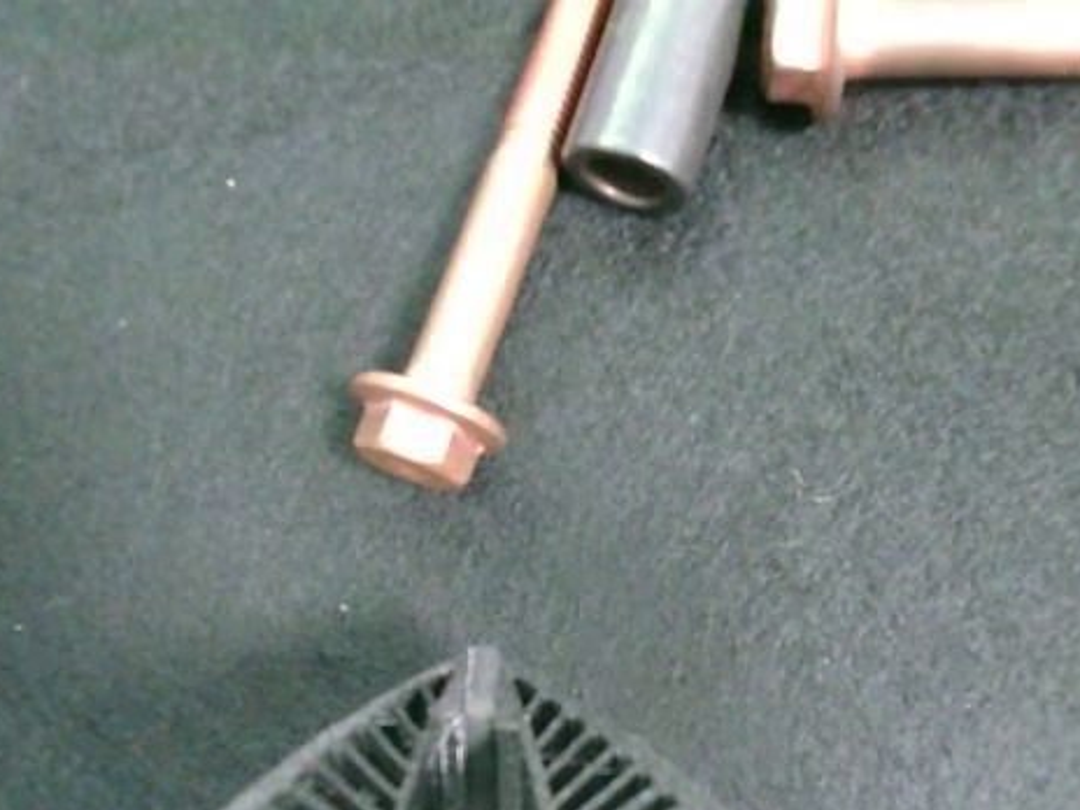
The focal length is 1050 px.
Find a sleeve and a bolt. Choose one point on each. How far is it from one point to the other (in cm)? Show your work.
Sleeve: pixel (648, 105), depth ≈ 13.2 cm
Bolt: pixel (478, 278), depth ≈ 13.6 cm
Gap in the image plane ≈ 3.0 cm
Depth gap = 13.6 − 13.2 = 0.4 cm
Total distance = √(gap in the image plane² + depth gap²) = √(3.0² + 0.4²) = 3.0 cm
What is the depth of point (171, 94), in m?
0.156
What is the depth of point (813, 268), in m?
0.141
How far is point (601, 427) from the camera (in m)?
0.142
